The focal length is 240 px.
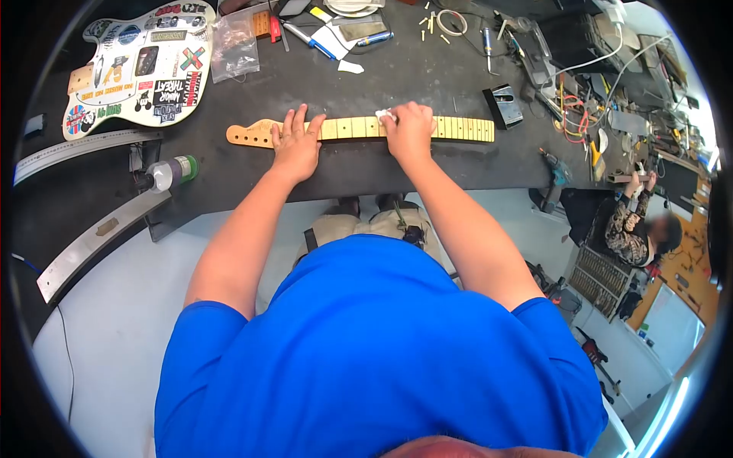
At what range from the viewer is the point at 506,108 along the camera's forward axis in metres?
0.50

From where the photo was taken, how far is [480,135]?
1.701 feet

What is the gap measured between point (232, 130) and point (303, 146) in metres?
0.20

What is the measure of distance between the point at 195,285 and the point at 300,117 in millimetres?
381

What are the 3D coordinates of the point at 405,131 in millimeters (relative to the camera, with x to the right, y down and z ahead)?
(67, -182, 415)

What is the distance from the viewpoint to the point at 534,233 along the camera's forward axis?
1.68m

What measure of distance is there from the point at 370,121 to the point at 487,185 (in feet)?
1.24

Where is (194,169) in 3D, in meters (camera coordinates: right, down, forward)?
(-0.433, -0.143, 0.444)

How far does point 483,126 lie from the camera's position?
1.685 ft

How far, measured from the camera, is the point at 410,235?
1.914 feet

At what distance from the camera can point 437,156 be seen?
0.56 metres

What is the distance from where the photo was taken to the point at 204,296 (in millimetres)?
224

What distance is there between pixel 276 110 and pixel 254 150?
0.349 ft

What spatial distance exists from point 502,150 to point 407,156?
1.138 ft

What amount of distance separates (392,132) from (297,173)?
208 mm

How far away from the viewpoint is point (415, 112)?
420 mm

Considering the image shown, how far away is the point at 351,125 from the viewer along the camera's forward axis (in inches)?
18.80

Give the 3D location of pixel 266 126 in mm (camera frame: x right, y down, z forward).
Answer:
(-231, -226, 453)
